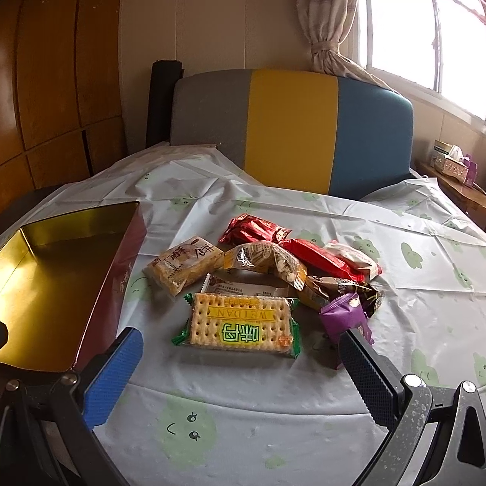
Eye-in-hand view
Coming at the purple packet at column 345, row 318 from the side opposite the beige biscuit pack at column 181, row 265: is that the left or right in the camera image? -> right
A vertical line sweeps across the photo from right to left. Which does it reach last, the green-edged cracker pack at column 238, row 326 or the purple packet at column 345, row 318? -> the green-edged cracker pack
